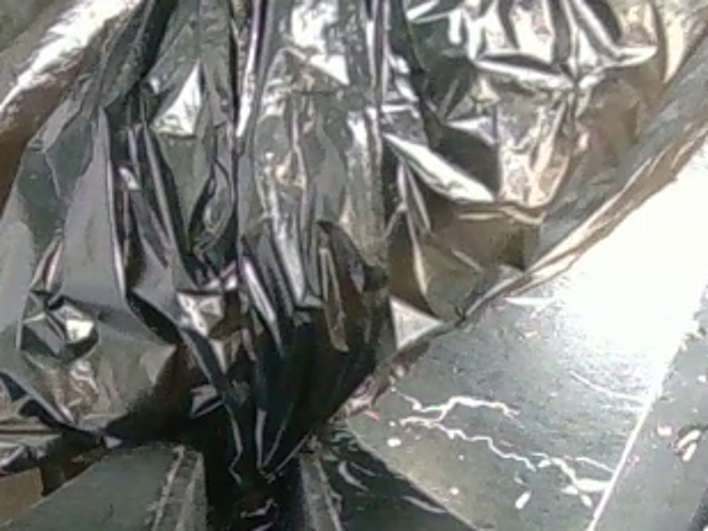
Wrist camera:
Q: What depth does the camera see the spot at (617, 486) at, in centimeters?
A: 35.3
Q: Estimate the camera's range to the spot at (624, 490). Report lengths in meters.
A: 0.353
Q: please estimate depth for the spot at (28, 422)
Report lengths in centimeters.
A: 9.3
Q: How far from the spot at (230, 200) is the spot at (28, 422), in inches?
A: 1.3
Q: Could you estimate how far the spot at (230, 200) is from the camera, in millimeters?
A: 87
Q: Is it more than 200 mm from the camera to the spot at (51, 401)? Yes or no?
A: No
